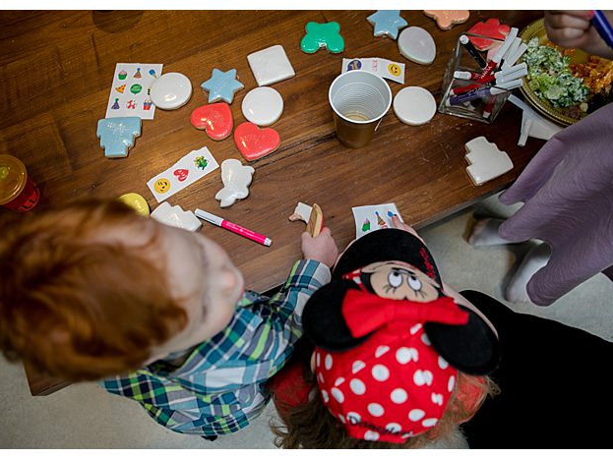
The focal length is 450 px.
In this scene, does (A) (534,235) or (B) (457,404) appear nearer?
(B) (457,404)

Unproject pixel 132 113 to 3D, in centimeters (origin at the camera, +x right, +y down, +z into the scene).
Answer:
(-37, -25, 97)

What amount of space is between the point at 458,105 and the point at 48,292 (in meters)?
0.82

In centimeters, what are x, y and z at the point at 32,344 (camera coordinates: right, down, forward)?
(-33, 14, 54)

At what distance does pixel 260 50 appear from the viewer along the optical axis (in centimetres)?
101

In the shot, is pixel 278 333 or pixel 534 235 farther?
pixel 534 235

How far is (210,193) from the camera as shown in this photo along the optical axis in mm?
914

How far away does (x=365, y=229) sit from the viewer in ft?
2.95

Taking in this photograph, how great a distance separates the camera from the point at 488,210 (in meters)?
1.57

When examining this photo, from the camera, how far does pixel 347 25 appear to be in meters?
1.02

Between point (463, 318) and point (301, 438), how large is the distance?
35 cm

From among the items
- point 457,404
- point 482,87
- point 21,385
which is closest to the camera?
point 457,404

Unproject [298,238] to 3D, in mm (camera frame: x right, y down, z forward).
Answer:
(-15, 17, 892)

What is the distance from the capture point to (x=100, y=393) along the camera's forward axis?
59.1 inches

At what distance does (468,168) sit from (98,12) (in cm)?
90

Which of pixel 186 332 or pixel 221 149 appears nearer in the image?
pixel 186 332

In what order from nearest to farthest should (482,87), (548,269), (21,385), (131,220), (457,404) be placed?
1. (131,220)
2. (457,404)
3. (482,87)
4. (548,269)
5. (21,385)

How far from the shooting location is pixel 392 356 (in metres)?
0.61

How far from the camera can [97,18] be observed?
3.43 feet

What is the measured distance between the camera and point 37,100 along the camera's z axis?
100 cm

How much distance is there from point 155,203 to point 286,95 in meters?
0.36

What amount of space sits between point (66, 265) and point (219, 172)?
43cm

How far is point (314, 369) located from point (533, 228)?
2.06 feet
